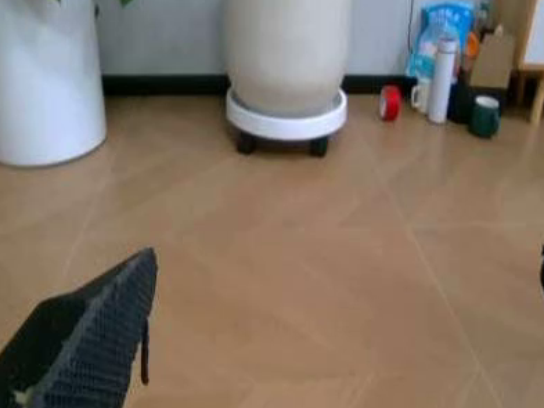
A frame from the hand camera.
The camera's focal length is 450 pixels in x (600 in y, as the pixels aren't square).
estimated depth of the spot at pixel (195, 130) = 156 cm.
far object the spot at pixel (43, 138) vs the spot at pixel (460, 25) = The spot at pixel (460, 25).
direct distance the spot at pixel (323, 87)–the spot at pixel (195, 130) = 47 cm.
the spot at pixel (460, 25) / the spot at pixel (431, 53) distance = 13 cm.
distance camera to the spot at pixel (417, 389) = 75 cm.
